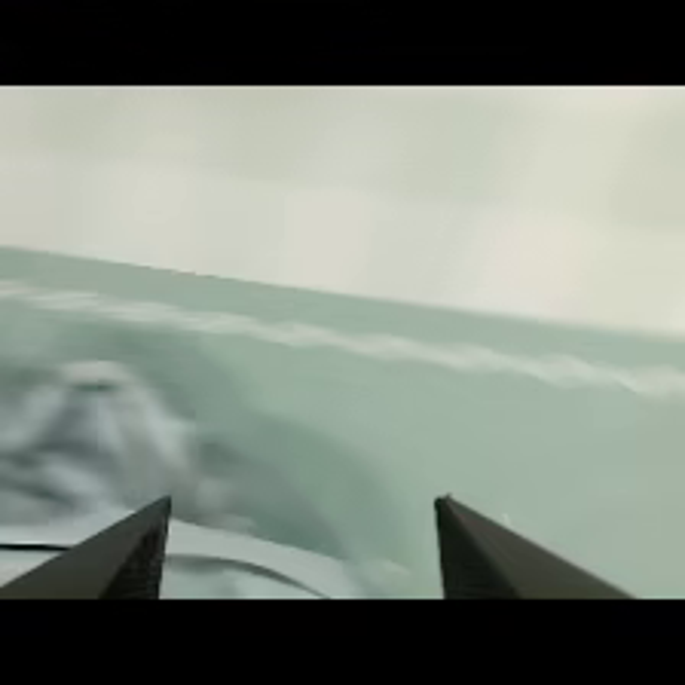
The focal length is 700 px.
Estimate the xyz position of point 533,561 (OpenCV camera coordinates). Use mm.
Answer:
(50, 39, 149)

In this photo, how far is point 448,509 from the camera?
0.19 metres

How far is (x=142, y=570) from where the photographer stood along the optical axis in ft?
0.56

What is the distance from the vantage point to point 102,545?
0.16 metres

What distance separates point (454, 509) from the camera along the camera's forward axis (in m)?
0.18

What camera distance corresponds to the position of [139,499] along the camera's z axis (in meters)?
0.33

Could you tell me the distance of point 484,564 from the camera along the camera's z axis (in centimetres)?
15.9

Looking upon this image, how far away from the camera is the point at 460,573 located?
176 mm

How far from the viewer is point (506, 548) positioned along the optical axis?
15.7 cm

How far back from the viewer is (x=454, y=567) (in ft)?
0.59
